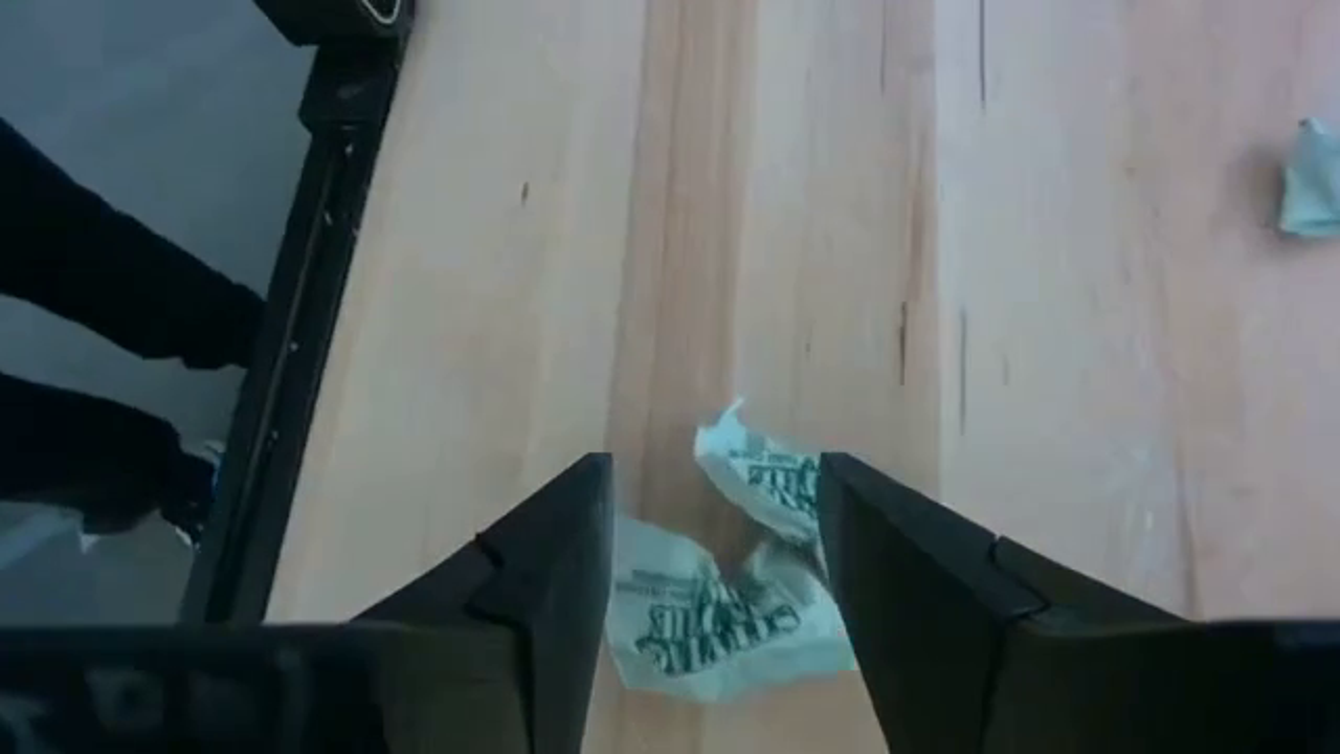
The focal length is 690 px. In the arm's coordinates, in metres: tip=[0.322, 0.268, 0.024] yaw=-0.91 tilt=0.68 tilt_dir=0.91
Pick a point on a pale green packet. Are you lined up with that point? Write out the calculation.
Pale green packet: at (715, 639)
Spot straight below the gripper: (742, 503)
Offset right in the image ~ -0.005 m
Offset up in the image ~ -0.025 m
Image right, in the arm's axes = (cos(yaw), sin(yaw)) = (cos(-0.91), sin(-0.91)) = (0.614, -0.790)
Image up, in the arm's axes = (-sin(yaw), cos(yaw)) = (0.790, 0.614)
Move = offset right * image right + offset up * image up = -0.005 * (0.614, -0.790) + (-0.025) * (0.790, 0.614) = (-0.023, -0.011) m
Target = tip + move = (0.322, 0.268) + (-0.023, -0.011) = (0.299, 0.257) m
Distance to move = sqrt((-0.023)**2 + (-0.011)**2) = 0.025 m
Lined up (within 0.02 m)? 0.025 >= 0.02, so no
